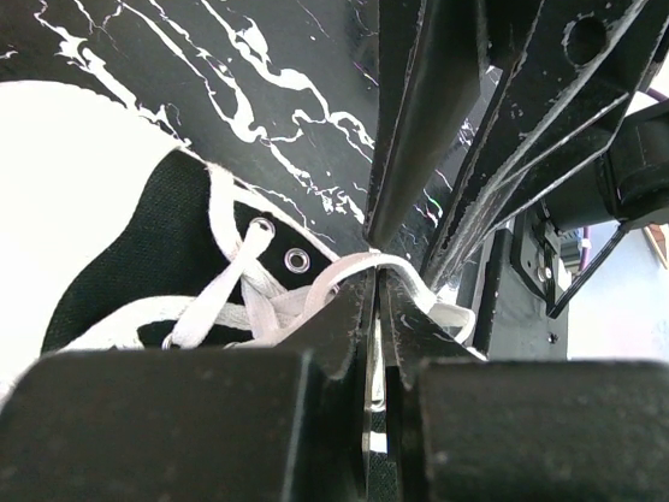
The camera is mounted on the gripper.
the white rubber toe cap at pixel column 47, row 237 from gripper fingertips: 9.0 cm
